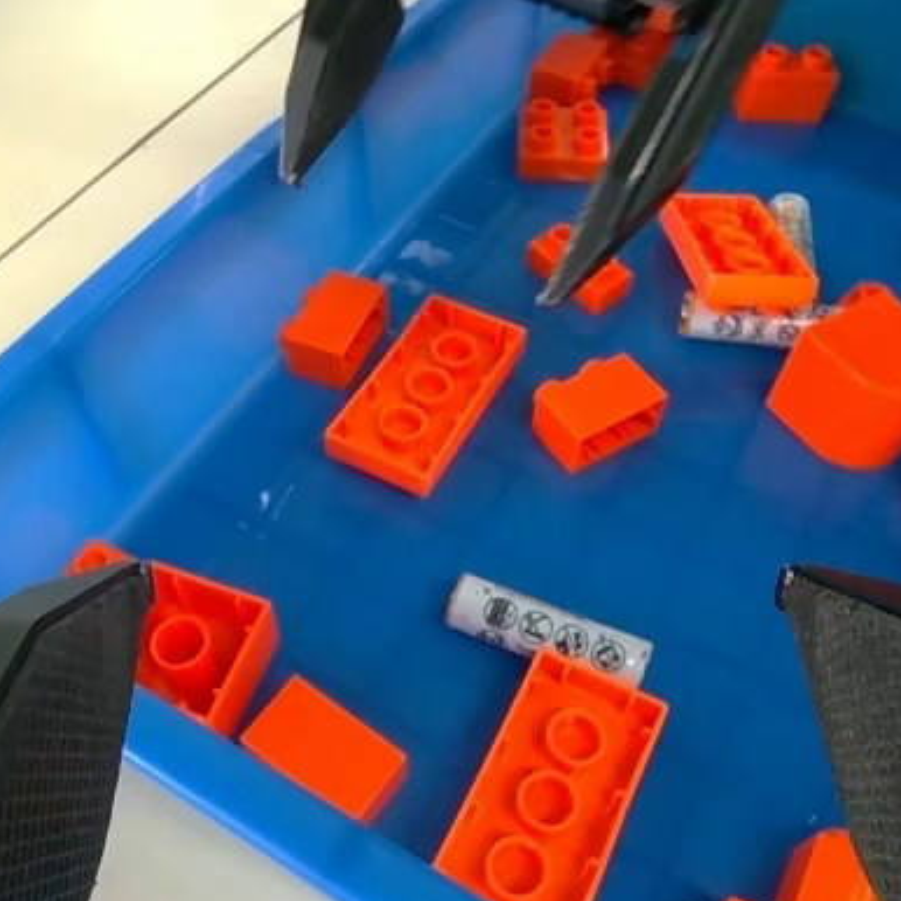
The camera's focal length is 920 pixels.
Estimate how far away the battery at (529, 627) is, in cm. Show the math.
Physical size ≈ 4.5 cm
Endpoints: (452, 598), (644, 670)
Size in pixels = √((644 - 452)² + (670 - 598)²) = 205 px
Distance = focal length · physical size / size in pixels = 920 · 4.5 / 205 = 20.2 cm
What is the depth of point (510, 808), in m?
0.18
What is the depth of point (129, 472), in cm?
22.6
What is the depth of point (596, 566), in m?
0.23
